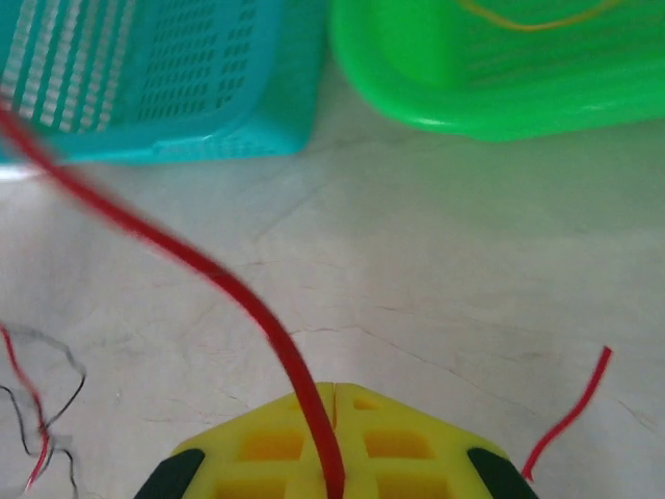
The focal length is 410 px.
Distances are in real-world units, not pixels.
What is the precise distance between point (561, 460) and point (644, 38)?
0.706 ft

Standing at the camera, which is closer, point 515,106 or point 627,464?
point 515,106

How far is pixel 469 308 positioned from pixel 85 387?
30.6 cm

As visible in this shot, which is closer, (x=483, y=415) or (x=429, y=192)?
(x=483, y=415)

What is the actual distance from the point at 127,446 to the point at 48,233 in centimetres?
22.1

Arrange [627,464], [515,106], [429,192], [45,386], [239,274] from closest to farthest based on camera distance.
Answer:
[515,106] → [627,464] → [429,192] → [239,274] → [45,386]

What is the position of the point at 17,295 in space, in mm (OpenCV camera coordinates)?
(-301, 43, 392)

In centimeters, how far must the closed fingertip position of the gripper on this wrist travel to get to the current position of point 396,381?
14.8

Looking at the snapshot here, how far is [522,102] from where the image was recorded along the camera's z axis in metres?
0.137

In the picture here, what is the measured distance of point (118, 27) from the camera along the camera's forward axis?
362 mm

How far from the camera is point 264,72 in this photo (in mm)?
174

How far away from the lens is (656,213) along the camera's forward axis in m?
0.195

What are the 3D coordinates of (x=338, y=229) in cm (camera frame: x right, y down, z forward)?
(0.7, -1.4, 26.4)

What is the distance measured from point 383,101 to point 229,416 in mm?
221

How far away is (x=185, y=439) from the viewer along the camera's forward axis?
0.281 m

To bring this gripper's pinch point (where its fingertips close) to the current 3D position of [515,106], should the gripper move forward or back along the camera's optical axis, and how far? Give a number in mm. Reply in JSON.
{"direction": "forward", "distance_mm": 45}

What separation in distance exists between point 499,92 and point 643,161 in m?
0.115

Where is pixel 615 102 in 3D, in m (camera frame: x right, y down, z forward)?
(0.091, -0.047, 0.128)

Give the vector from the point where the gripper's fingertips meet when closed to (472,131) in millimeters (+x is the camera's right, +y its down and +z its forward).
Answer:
(51, -78, 55)

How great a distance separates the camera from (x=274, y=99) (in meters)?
0.226

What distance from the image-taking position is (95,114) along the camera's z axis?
0.346 m

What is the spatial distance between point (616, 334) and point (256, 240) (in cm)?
21.6

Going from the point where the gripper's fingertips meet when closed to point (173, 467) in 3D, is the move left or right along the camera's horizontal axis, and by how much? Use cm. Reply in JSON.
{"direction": "left", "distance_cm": 2.5}

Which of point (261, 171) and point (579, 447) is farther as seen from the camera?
point (261, 171)

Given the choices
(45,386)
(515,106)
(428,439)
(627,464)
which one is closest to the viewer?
(428,439)

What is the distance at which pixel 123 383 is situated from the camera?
31.5cm

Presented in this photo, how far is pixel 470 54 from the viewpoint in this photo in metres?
0.245
